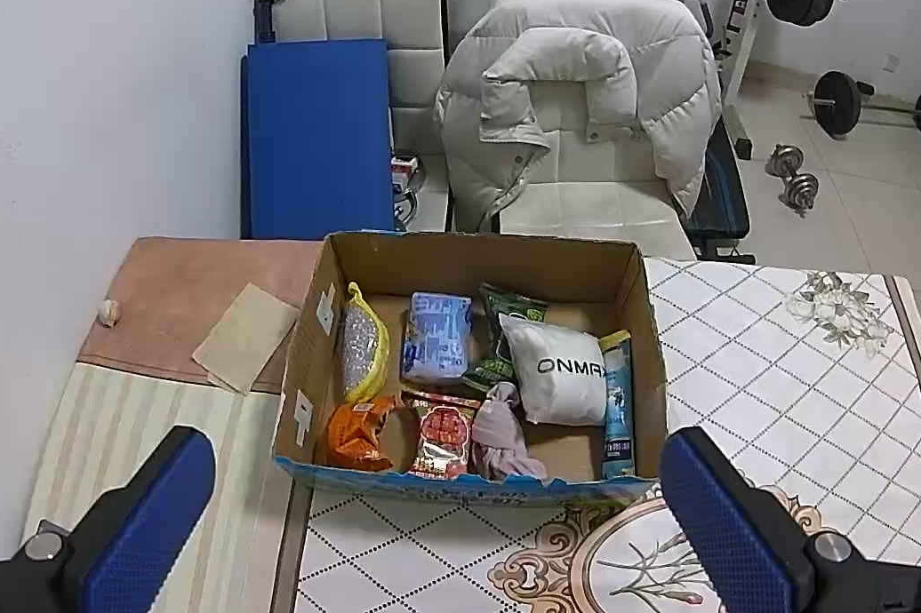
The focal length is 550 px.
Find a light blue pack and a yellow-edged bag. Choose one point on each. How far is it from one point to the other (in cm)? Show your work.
Light blue pack: at (436, 348), depth ≈ 56.9 cm
Yellow-edged bag: at (362, 350), depth ≈ 57.1 cm
Difference in the image plane ≈ 7.8 cm
Depth difference = 57.1 - 56.9 = 0.2 cm
Total distance = √(difference in the image plane² + depth difference²) = √(7.8² + 0.2²) = 7.8 cm
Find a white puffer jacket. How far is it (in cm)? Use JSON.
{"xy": [574, 56], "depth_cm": 95.0}
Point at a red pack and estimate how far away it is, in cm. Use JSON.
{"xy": [442, 443], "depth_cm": 50.7}
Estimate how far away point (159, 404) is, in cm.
58.4
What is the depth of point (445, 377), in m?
0.56
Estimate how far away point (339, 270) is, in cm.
61.9
